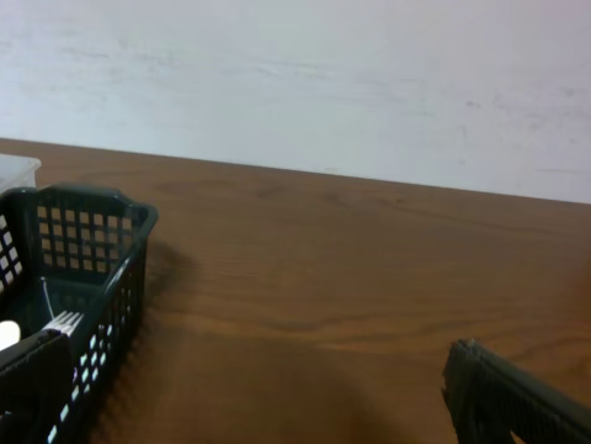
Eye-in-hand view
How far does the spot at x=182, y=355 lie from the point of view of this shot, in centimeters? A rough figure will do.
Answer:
29 cm, roughly.
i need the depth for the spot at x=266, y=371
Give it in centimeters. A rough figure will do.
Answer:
Around 29 cm.
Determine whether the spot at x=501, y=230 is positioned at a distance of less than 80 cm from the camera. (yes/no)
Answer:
Yes.
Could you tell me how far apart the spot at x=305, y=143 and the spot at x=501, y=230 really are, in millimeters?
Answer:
Straight line: 282 mm.
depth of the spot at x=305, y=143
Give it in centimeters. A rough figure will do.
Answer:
Estimated at 59 cm.
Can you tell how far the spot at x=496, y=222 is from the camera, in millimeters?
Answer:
Roughly 556 mm.
